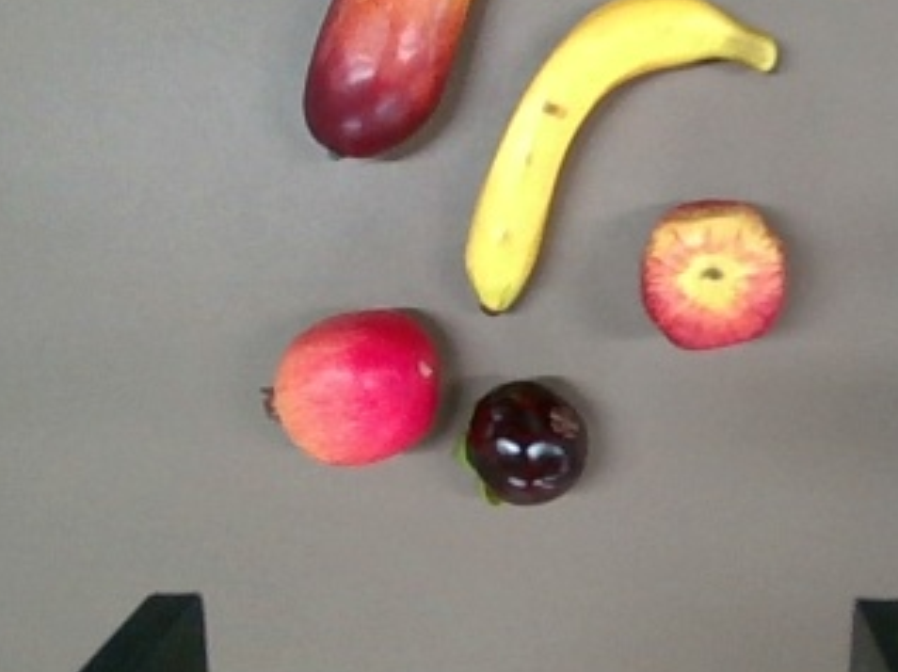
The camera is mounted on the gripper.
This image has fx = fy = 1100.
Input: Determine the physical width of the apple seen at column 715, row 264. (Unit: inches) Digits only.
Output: 2.6
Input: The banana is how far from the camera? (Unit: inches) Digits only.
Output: 20.5
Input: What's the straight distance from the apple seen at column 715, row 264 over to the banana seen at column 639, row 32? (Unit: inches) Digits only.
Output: 4.6
